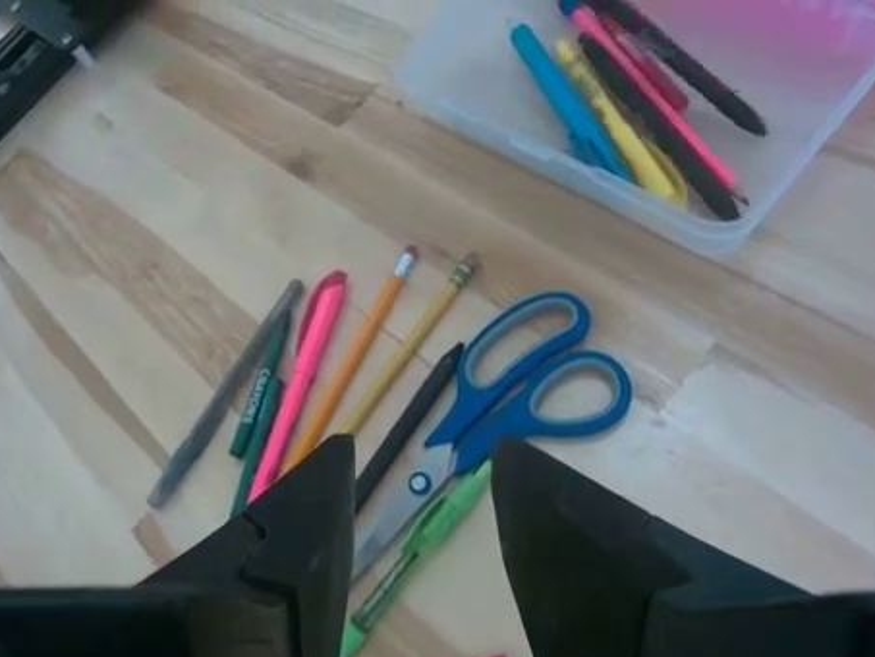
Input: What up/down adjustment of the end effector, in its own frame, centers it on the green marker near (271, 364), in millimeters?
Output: 75 millimeters down
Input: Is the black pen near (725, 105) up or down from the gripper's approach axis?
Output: up
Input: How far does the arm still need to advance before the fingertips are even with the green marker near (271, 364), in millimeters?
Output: about 234 millimeters
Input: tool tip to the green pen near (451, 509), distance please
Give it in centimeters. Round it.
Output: about 19 centimeters
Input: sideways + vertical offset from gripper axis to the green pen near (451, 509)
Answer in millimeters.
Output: 29 millimeters right, 113 millimeters down
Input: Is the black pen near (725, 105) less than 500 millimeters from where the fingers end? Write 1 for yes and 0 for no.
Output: 1
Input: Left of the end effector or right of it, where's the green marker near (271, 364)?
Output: left
